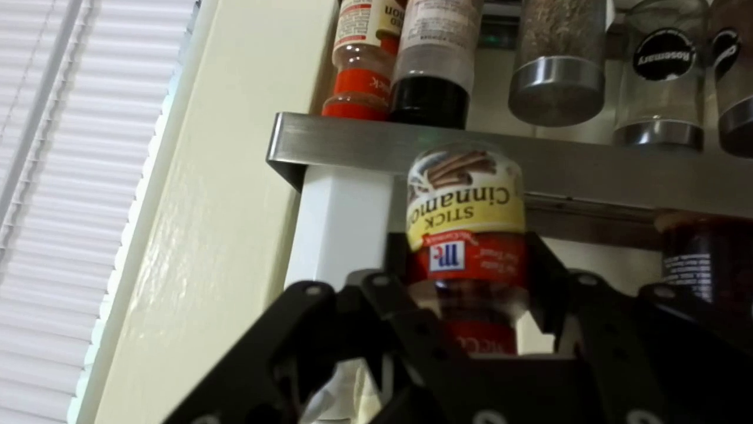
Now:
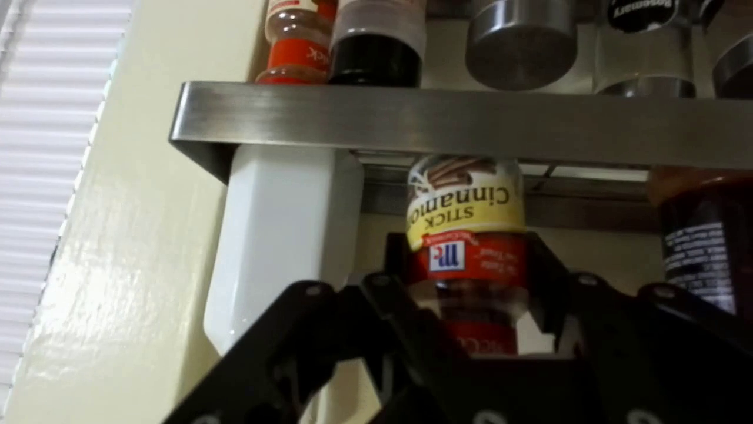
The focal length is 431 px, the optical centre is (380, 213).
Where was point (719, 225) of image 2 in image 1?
[707, 256]
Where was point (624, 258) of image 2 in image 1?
[629, 271]
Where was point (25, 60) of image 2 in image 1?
[99, 52]
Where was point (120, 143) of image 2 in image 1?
[203, 146]
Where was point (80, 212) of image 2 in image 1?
[169, 203]
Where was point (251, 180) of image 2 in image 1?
[327, 193]
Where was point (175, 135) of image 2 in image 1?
[271, 157]
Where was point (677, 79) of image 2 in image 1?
[688, 125]
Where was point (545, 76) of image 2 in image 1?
[576, 118]
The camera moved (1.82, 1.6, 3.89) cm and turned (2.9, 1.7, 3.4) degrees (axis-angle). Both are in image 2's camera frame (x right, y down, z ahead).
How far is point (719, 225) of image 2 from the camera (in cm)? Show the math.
Match in image 1: (707, 256)
Lens distortion: small
Corrected for the turn = (707, 256) rotated by (-2.9, -1.7, -3.4) degrees = (691, 258)
Disparity in y = 258 − 225 = 33 px
Pixels from centre = 258 − 213 = 45 px
Depth = (focal length × move down − pixels from centre × move ahead) ÷ disparity = (431 × 1.6 − 45 × 3.89) ÷ 33 = (689.6 − 175.05) ÷ 33 = 514.55 ÷ 33 = 15.6 cm
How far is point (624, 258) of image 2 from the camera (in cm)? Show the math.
Match in image 1: (629, 271)
Lens distortion: small
Corrected for the turn = (629, 271) rotated by (-2.9, -1.7, -3.4) degrees = (618, 278)
Disparity in y = 278 − 258 = 20 px
Pixels from centre = 278 − 213 = 65 px
Depth = (focal length × move down − pixels from centre × move ahead) ÷ disparity = (431 × 1.6 − 65 × 3.89) ÷ 20 = (689.6 − 252.85) ÷ 20 = 436.75 ÷ 20 = 21.8 cm
